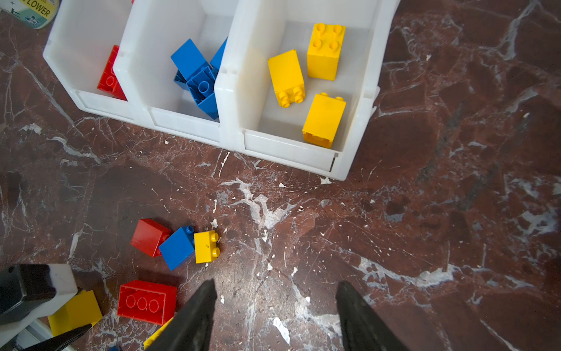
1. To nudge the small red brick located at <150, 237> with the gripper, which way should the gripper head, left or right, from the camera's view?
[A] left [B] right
[A]
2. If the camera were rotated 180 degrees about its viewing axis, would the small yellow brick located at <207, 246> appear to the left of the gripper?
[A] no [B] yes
[A]
